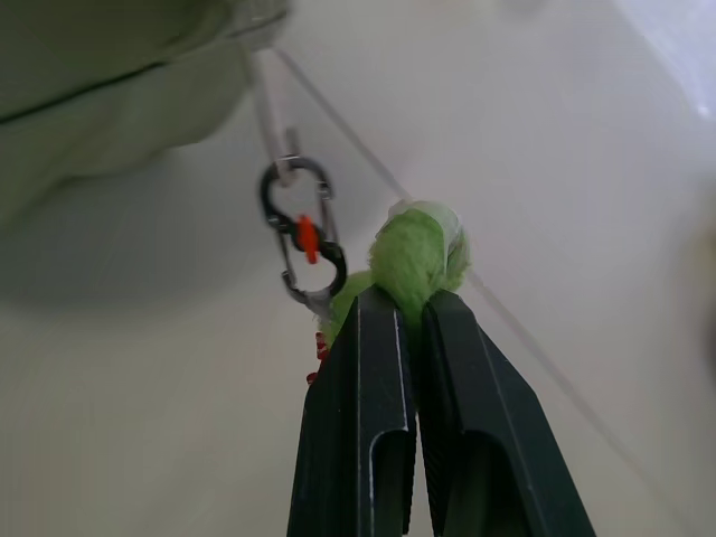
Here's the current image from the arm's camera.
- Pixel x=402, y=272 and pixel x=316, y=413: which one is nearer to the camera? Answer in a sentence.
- Out of pixel x=402, y=272 and pixel x=316, y=413, closest to the camera is pixel x=316, y=413.
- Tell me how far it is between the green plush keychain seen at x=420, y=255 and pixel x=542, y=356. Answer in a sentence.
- The distance of the green plush keychain seen at x=420, y=255 from pixel x=542, y=356 is about 7.8 inches.
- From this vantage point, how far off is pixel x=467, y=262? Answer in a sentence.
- From the viewpoint of this photo, pixel x=467, y=262 is 4.2 inches away.
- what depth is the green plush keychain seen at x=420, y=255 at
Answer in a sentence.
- The camera depth at the green plush keychain seen at x=420, y=255 is 3.4 inches.
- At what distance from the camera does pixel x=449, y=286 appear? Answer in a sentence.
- In this image, the depth of pixel x=449, y=286 is roughly 3.6 inches.
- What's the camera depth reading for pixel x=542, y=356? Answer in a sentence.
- The estimated depth of pixel x=542, y=356 from the camera is 9.9 inches.
